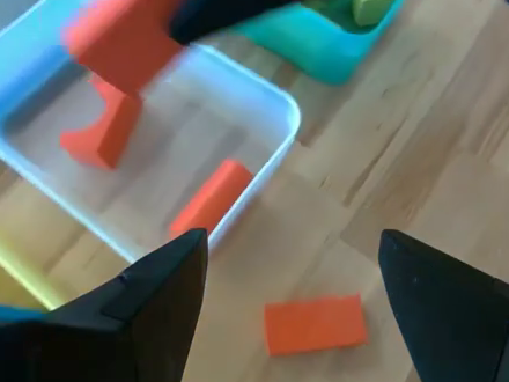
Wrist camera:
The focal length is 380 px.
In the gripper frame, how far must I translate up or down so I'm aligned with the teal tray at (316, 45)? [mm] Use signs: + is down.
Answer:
-56
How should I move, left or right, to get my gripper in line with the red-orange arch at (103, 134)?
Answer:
left
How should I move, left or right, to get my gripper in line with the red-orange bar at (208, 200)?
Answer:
left
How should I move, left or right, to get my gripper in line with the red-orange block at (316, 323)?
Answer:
right
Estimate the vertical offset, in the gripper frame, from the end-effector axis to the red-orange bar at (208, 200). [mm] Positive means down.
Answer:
35
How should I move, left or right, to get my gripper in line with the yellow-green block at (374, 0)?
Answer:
right
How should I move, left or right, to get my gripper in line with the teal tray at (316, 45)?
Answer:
right
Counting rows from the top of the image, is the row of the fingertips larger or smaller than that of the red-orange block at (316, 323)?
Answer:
smaller
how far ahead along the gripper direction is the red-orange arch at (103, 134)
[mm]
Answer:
143
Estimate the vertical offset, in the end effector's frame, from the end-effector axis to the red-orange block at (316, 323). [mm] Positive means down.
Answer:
100
